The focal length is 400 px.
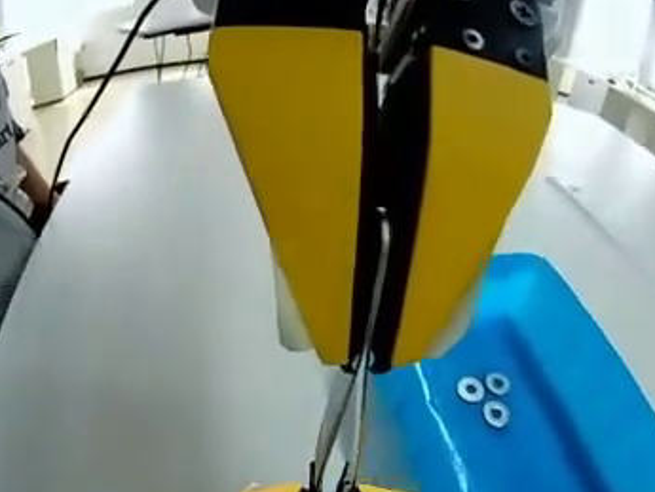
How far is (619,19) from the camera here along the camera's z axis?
2855mm

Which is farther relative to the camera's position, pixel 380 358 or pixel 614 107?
pixel 614 107

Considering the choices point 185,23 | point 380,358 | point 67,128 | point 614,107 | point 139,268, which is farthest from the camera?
point 67,128

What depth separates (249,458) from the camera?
166 mm

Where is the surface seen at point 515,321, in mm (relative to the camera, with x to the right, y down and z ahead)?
(123, 47, 240)

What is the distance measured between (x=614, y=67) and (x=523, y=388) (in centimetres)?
459.6

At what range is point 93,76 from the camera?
366.6 cm

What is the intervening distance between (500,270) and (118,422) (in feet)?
0.753

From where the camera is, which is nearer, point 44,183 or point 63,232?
point 63,232

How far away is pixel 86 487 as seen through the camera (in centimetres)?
14.0

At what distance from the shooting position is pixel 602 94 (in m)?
2.415

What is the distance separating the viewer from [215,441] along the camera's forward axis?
0.561 ft

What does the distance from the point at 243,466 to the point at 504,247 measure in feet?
0.883

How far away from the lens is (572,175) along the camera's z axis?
1.613 feet

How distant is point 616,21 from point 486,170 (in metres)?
4.750

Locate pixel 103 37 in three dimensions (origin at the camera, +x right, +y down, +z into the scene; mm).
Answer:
(-2339, -2322, 3378)

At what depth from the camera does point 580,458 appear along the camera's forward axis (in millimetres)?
166

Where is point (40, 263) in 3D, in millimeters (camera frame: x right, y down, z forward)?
(-231, 4, 265)

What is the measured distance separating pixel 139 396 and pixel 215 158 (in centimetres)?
28.8

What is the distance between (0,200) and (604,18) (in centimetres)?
471.7

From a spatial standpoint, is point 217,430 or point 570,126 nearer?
point 217,430

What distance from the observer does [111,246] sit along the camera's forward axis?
0.286 meters

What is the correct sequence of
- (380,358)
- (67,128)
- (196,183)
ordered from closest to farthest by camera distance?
(380,358) < (196,183) < (67,128)
